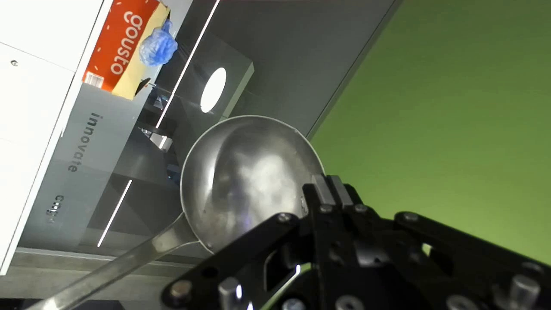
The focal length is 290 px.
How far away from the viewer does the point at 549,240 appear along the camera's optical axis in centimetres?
116.3

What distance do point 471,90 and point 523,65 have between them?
0.240 meters

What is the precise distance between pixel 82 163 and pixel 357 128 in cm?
198.0

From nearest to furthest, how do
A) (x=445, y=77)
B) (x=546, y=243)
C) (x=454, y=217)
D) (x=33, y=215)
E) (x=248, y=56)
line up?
(x=546, y=243) < (x=454, y=217) < (x=445, y=77) < (x=33, y=215) < (x=248, y=56)

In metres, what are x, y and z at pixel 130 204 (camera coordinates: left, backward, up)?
(1.219, -2.557, -0.432)

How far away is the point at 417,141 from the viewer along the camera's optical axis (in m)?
1.803

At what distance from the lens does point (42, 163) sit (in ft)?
4.497

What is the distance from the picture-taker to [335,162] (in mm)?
2322

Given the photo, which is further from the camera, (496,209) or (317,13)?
(317,13)

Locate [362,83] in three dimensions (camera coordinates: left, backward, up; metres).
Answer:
(-0.740, -2.392, 0.579)

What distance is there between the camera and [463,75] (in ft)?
5.613

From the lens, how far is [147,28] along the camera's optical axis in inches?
54.25

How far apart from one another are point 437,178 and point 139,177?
2237 mm

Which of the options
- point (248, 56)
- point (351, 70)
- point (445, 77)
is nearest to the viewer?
point (445, 77)

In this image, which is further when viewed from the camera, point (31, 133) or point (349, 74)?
point (349, 74)

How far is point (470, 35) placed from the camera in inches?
69.50

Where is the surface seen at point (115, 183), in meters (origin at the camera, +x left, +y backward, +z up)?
(1.295, -2.453, -0.242)

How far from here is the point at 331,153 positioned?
2408mm

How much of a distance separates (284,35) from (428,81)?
1.510 meters

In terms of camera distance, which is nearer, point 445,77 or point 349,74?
point 445,77

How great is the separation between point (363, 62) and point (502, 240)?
5.404 feet

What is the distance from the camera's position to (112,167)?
2095mm

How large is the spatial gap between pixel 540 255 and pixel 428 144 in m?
0.744
